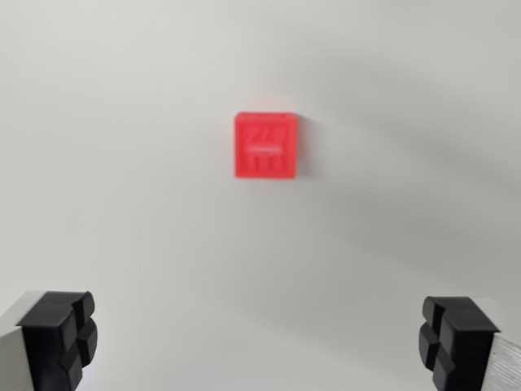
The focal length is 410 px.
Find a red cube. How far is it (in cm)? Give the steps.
Position in the image: (264, 134)
Edge pixels: (266, 113), (266, 177)
Apparent size = 177 - 113 = 64 px
Actual size ~ 5.7 cm
Depth = focal length * actual size / apparent size = 410 * 5.7 / 64 = 36.5 cm
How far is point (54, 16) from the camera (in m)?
0.377
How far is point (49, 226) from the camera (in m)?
0.431
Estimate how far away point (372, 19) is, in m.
0.376
